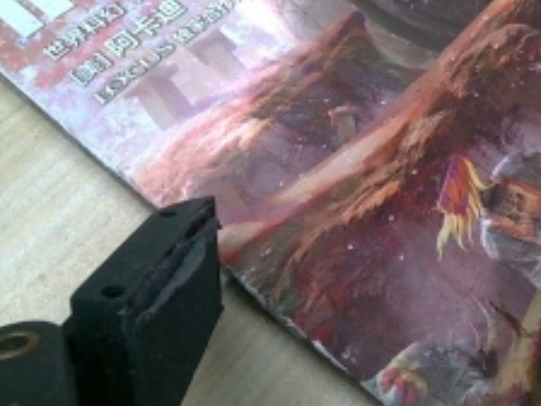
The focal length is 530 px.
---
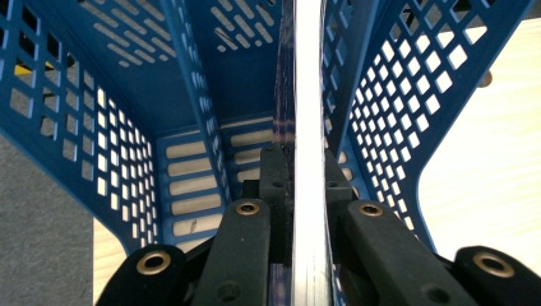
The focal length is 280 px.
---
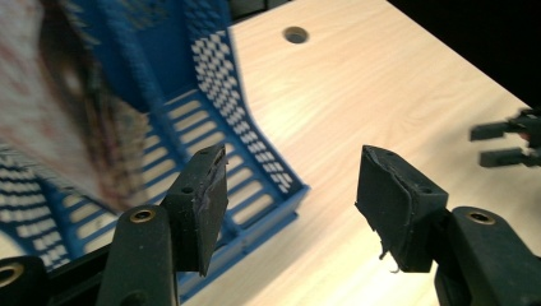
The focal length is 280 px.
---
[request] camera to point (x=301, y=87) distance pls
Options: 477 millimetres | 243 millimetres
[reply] 477 millimetres
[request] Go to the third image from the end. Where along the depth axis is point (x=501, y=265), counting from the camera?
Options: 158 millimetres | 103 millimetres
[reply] 103 millimetres
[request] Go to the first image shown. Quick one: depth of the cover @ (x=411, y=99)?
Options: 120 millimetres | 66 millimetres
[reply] 120 millimetres
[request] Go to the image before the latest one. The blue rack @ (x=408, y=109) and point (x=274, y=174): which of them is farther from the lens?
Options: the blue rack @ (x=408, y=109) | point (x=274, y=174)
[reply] the blue rack @ (x=408, y=109)
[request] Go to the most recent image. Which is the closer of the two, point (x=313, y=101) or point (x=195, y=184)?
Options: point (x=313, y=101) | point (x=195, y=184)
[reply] point (x=195, y=184)
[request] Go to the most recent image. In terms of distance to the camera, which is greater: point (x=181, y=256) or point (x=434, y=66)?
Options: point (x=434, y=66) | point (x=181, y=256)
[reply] point (x=434, y=66)
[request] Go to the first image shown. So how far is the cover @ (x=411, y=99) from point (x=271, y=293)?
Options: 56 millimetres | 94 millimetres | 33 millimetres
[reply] 56 millimetres
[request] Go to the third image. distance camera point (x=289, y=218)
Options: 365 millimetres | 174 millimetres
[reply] 365 millimetres
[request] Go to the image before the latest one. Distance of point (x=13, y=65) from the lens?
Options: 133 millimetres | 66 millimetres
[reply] 133 millimetres
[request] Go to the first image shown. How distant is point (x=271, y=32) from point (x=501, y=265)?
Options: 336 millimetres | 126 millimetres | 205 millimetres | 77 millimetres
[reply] 77 millimetres
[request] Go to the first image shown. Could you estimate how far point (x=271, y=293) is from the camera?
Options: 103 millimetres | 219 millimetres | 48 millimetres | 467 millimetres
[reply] 103 millimetres
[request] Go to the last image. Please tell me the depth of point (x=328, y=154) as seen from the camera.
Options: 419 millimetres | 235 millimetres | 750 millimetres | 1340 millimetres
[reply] 419 millimetres
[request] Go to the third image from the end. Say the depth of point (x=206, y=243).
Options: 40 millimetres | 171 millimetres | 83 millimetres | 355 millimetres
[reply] 83 millimetres
